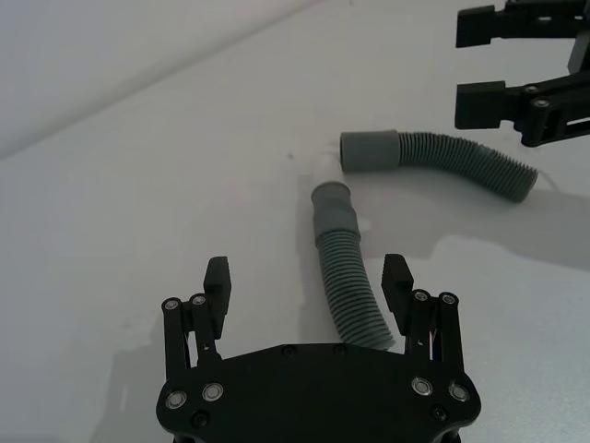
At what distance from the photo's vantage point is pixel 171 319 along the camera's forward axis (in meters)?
0.130

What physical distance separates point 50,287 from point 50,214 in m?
0.051

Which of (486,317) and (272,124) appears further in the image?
(272,124)

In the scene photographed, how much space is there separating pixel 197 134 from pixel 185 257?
0.360ft

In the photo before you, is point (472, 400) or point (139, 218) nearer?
point (472, 400)

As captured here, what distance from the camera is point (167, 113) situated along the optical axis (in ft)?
0.930

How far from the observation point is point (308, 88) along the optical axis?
32.8 cm

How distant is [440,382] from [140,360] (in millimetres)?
132

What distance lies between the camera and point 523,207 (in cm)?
25.6

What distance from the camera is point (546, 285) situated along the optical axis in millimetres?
217

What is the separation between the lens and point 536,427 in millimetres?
166

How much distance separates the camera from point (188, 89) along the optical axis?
1.000ft

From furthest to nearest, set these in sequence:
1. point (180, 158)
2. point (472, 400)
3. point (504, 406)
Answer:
point (180, 158) > point (504, 406) > point (472, 400)

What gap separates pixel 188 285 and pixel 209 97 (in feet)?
0.578

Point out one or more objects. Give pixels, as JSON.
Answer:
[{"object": "smooth grey cuff", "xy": [333, 208]}]

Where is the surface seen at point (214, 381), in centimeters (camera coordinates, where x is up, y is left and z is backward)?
(-4.3, 2.2, -9.9)

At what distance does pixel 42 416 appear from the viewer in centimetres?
14.8

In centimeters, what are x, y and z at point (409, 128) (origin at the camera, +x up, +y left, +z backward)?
(7.9, -9.7, -30.4)
